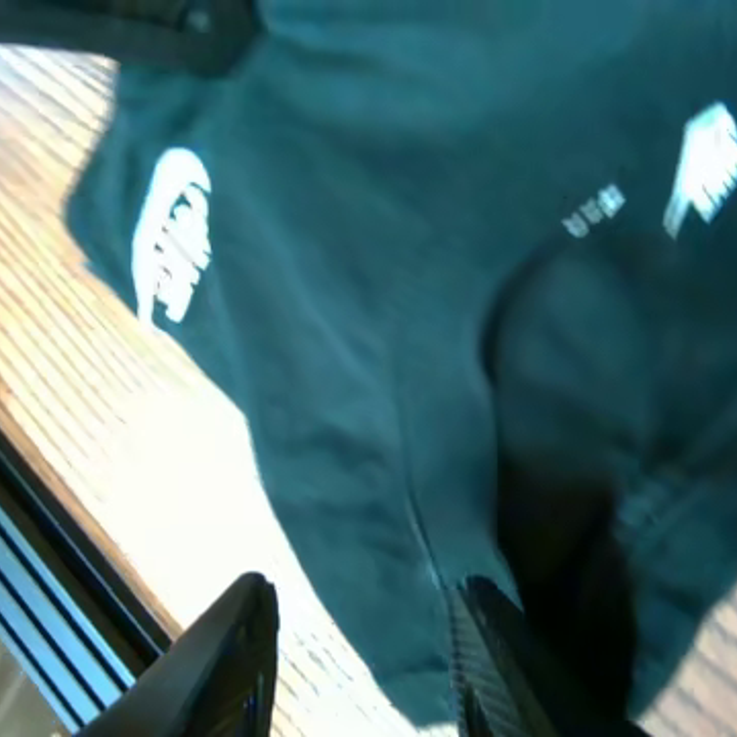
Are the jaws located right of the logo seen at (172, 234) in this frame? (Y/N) Y
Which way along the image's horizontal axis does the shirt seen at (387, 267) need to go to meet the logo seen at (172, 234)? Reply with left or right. left
